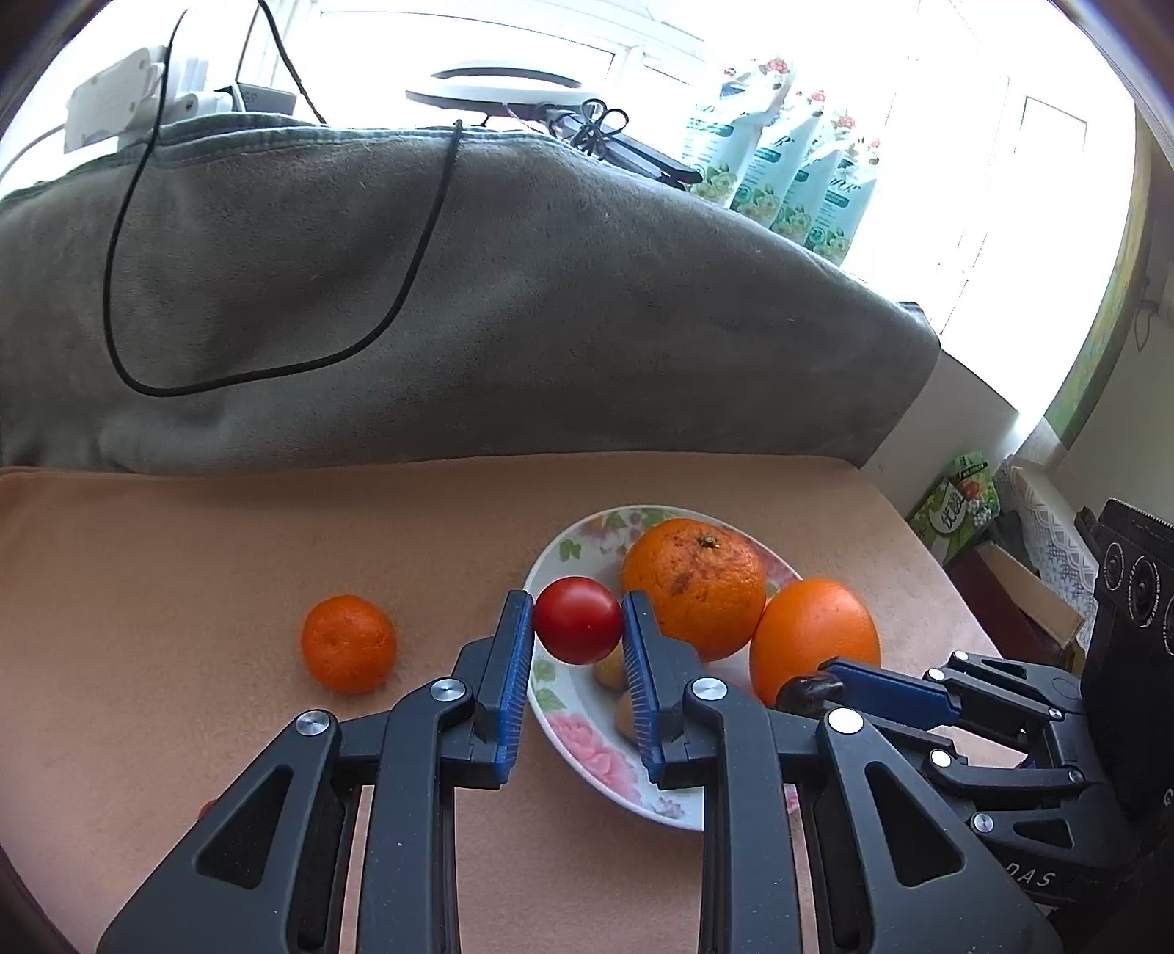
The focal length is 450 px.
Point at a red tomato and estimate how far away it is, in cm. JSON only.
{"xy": [578, 621], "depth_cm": 11.0}
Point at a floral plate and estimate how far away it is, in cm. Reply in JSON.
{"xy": [587, 755], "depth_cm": 14.4}
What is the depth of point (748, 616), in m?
0.187
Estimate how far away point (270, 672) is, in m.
0.149
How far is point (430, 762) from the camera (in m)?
0.059
